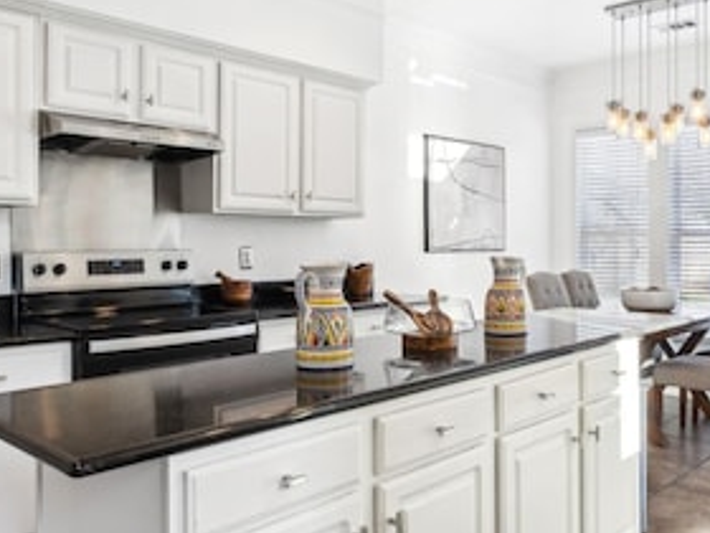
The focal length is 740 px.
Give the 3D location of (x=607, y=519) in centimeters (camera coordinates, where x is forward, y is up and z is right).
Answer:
(248, -87, 88)

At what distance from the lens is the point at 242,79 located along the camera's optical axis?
3736 millimetres

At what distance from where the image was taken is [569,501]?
229cm

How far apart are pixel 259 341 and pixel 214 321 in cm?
29

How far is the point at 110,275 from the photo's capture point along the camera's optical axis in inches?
139

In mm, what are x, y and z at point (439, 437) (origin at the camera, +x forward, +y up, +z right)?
(1835, -422, 218)

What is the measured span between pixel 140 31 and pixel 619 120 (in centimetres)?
253

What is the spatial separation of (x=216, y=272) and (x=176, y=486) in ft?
8.92

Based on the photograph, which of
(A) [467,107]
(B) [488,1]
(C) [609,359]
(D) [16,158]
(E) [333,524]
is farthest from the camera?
(A) [467,107]

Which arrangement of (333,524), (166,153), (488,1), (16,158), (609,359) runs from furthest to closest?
(488,1) > (166,153) > (16,158) > (609,359) > (333,524)

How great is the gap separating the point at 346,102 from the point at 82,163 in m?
1.41

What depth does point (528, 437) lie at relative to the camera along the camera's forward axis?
6.89ft

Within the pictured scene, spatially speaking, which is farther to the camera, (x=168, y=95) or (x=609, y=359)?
(x=168, y=95)

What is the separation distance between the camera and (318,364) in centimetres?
185

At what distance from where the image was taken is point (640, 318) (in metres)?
3.97

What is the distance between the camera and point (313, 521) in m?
1.58

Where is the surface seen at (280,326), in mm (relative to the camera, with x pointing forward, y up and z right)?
(3651, -282, -338)

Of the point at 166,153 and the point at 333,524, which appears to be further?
the point at 166,153

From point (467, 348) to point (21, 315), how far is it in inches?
79.7

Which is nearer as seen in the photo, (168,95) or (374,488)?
(374,488)

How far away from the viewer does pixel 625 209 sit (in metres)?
5.76

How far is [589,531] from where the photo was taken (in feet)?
7.83

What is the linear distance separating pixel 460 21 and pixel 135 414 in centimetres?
410
